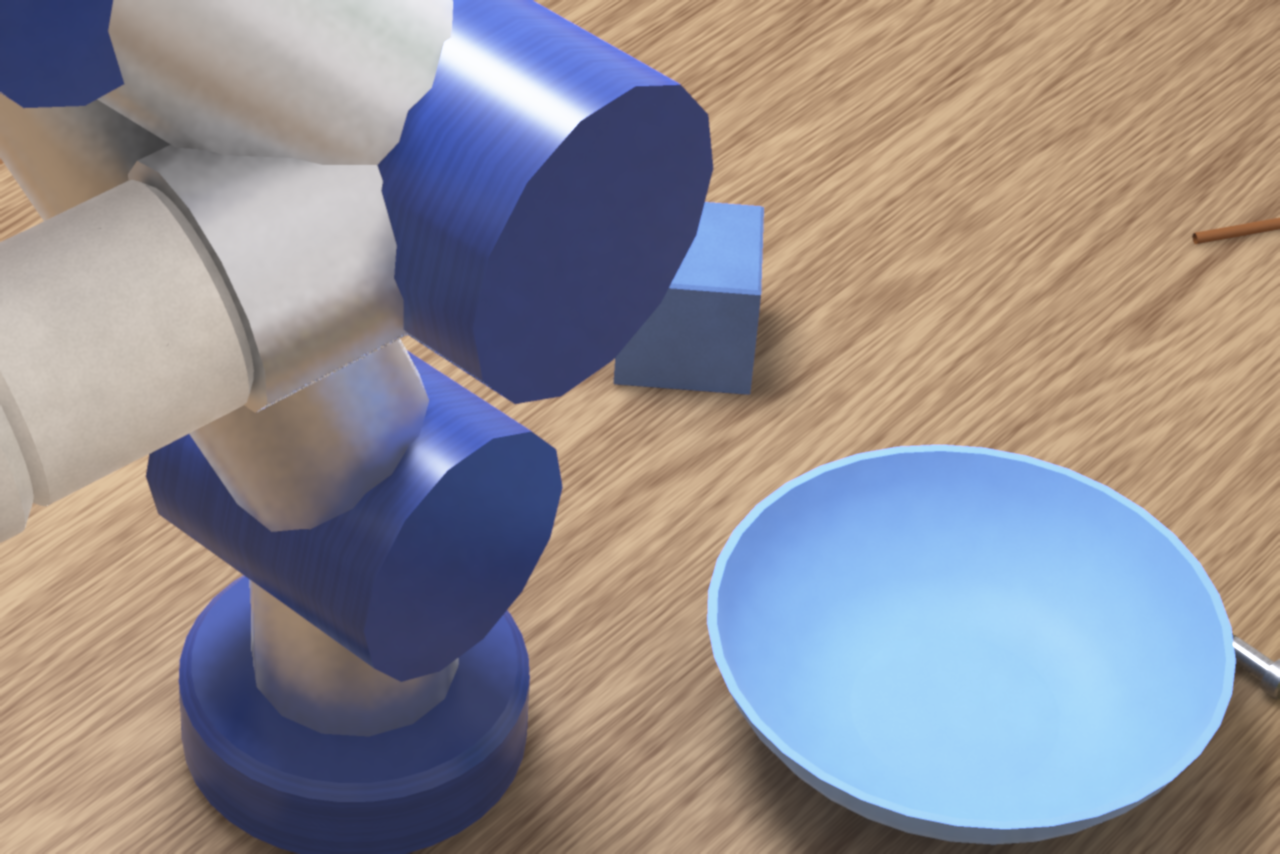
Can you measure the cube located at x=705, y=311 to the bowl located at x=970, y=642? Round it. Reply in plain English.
The Euclidean distance from the cube located at x=705, y=311 to the bowl located at x=970, y=642 measures 15 cm.
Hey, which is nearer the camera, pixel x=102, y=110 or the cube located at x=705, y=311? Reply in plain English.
Out of pixel x=102, y=110 and the cube located at x=705, y=311, closest to the camera is pixel x=102, y=110.
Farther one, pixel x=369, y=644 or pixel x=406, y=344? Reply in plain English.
In terms of distance to the camera, between pixel x=369, y=644 and pixel x=406, y=344 the larger belongs to pixel x=406, y=344.
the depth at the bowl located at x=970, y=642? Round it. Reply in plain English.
The bowl located at x=970, y=642 is at a depth of 108 cm.
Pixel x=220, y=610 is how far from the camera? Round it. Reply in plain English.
Pixel x=220, y=610 lies at roughly 102 cm from the camera.
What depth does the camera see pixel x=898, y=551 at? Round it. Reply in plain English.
The range from the camera to pixel x=898, y=551 is 109 cm.
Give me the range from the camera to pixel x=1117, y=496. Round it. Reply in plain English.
The distance from the camera to pixel x=1117, y=496 is 107 cm.
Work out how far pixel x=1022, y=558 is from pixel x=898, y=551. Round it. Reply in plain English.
Pixel x=1022, y=558 and pixel x=898, y=551 are 4 cm apart.
